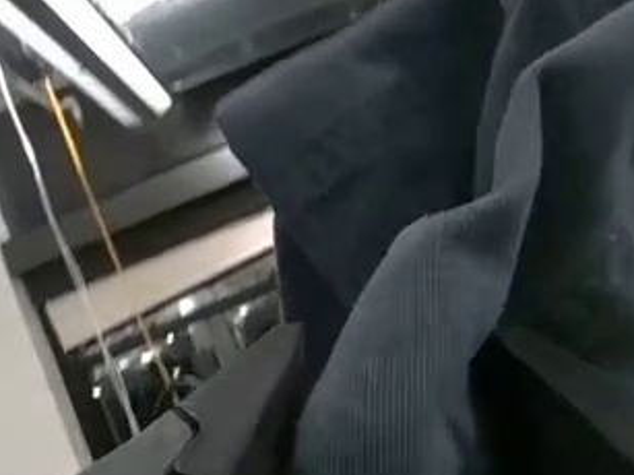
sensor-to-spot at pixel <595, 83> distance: 11 centimeters
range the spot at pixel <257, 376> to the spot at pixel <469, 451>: 3 centimeters
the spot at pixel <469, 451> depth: 9 centimeters
